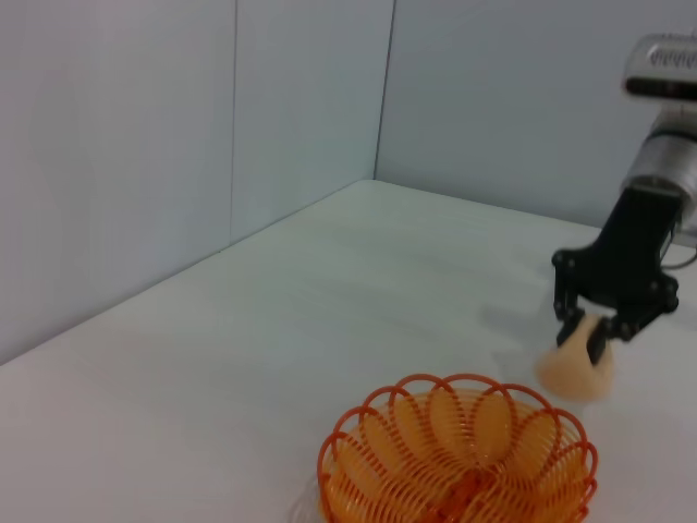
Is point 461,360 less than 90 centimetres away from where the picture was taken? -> yes
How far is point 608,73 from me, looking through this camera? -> roughly 76.8 centimetres
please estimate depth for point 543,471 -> roughly 37.3 centimetres
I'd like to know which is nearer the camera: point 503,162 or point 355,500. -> point 355,500
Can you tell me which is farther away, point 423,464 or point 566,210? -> point 566,210
